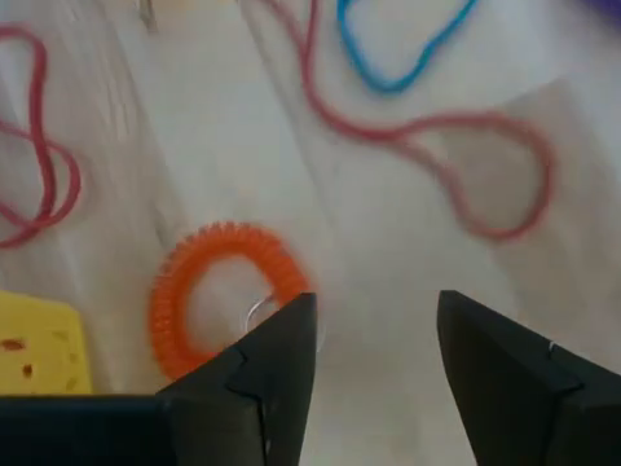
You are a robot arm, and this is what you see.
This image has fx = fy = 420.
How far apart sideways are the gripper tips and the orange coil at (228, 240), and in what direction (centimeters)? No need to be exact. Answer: left 5 cm
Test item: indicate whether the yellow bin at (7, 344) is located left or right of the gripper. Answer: left
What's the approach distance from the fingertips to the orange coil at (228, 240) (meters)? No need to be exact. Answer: 0.03 m
